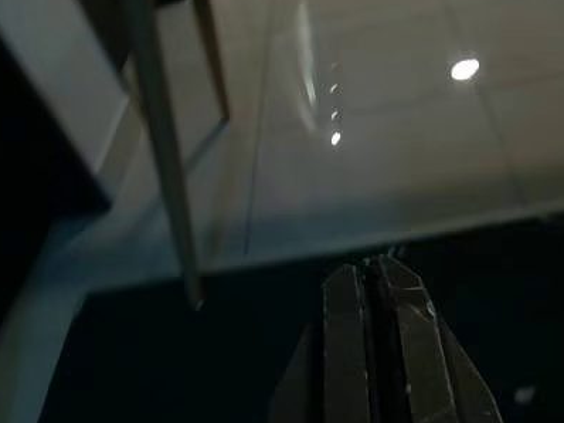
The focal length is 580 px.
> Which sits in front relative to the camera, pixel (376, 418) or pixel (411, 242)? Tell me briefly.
Of pixel (376, 418) and pixel (411, 242), the shallower in depth is pixel (376, 418).
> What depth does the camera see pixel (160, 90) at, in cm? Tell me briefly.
From the viewpoint of this photo, pixel (160, 90) is 86.5 centimetres away.
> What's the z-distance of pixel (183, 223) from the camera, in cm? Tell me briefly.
From the lens, pixel (183, 223) is about 101.3 centimetres away.
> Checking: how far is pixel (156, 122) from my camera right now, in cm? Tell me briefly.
Relative to the camera, pixel (156, 122) sits at a depth of 89.0 centimetres.
